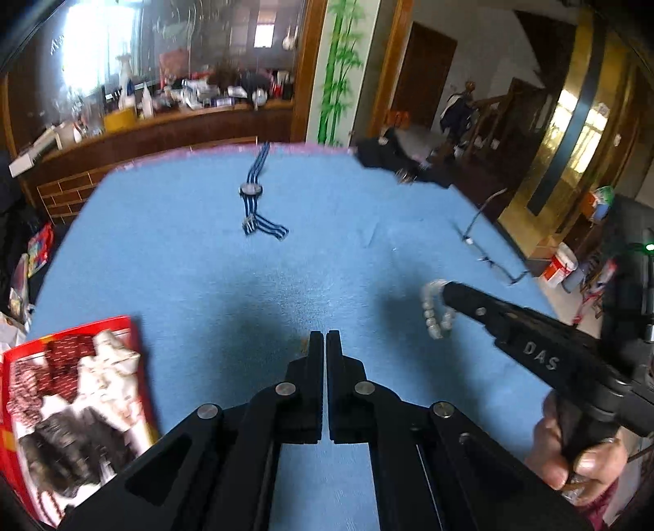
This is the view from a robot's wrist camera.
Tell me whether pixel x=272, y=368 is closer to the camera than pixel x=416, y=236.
yes

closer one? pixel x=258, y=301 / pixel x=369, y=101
pixel x=258, y=301

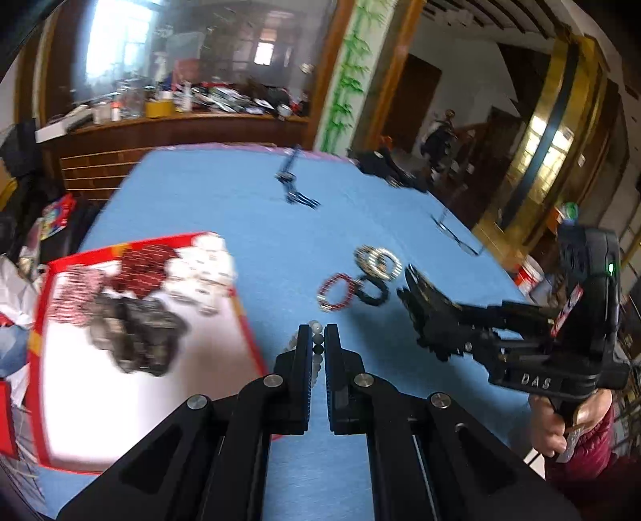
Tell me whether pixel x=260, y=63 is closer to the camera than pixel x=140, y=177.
no

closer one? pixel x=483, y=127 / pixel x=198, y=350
pixel x=198, y=350

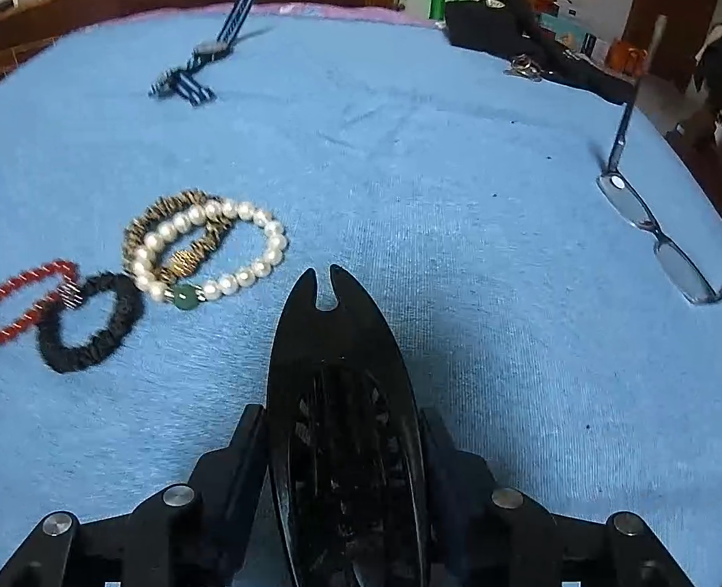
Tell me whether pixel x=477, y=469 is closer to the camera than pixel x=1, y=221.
yes

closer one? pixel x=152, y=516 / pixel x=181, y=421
pixel x=152, y=516

